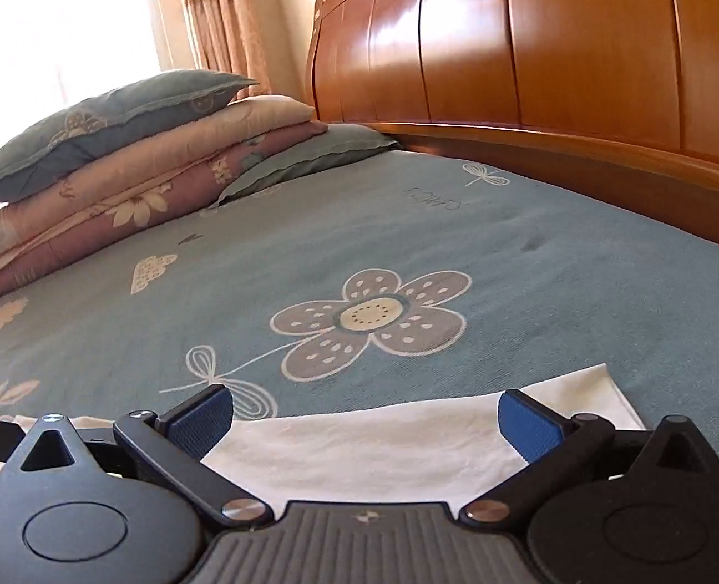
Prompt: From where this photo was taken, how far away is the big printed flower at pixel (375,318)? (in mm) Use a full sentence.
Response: The depth at the big printed flower at pixel (375,318) is 299 millimeters.

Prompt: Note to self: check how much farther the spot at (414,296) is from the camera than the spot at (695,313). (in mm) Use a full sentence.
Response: The depth of the spot at (414,296) exceeds that of the spot at (695,313) by 113 millimeters.

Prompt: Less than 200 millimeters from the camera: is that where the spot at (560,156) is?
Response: No.

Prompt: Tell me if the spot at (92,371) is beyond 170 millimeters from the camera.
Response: Yes.

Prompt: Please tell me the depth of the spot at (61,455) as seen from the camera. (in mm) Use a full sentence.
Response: The z-distance from the camera to the spot at (61,455) is 70 millimeters.

